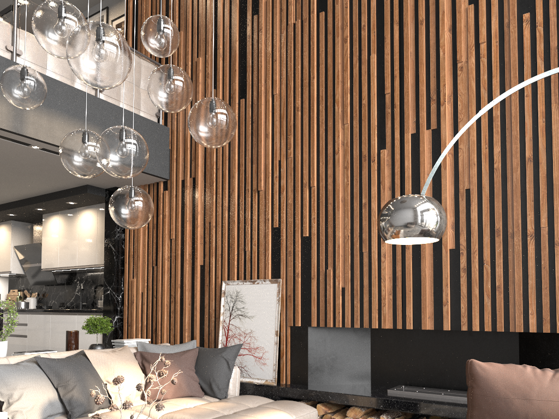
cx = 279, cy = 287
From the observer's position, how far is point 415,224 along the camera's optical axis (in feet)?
7.00

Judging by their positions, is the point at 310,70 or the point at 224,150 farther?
the point at 224,150

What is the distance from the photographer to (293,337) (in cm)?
452

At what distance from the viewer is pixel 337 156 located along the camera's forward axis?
14.0 feet

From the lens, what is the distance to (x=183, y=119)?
17.8 feet

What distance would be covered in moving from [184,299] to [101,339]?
1396 millimetres

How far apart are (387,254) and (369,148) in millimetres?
948

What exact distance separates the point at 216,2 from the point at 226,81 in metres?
0.95

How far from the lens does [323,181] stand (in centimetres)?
437

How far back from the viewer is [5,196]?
6344mm

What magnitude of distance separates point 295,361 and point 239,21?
3.58 meters

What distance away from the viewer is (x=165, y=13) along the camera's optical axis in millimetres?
5648

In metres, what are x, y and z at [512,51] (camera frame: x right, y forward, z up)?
(1.72, 3.52, 1.74)

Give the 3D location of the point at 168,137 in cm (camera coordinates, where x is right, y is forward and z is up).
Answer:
(-127, 548, 172)

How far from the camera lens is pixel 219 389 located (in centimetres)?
421

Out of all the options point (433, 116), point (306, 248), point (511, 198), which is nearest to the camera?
point (511, 198)

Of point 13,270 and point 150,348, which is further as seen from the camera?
point 13,270

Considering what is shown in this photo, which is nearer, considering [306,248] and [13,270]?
[306,248]

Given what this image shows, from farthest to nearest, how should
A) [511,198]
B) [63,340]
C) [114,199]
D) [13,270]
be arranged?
[13,270], [63,340], [511,198], [114,199]

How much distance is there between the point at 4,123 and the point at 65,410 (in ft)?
7.90

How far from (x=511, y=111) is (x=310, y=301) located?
221 centimetres

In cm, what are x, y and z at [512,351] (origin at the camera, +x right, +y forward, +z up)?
(189, 387, -52)

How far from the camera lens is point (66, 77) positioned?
14.8 ft
